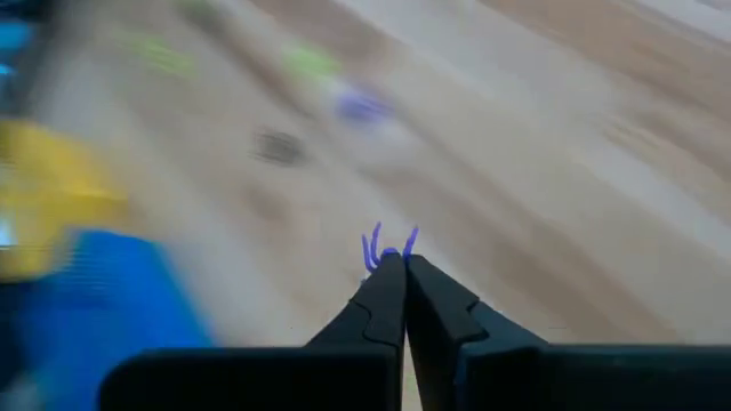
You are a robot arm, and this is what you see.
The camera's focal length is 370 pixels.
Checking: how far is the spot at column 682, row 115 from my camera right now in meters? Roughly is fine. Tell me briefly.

Looking through the camera, the spot at column 682, row 115 is about 0.17 metres away.

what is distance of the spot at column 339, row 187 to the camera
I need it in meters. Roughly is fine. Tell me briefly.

The spot at column 339, row 187 sits 0.26 metres from the camera.

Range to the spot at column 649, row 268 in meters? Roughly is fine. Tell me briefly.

The camera is separated from the spot at column 649, row 268 by 0.17 metres.

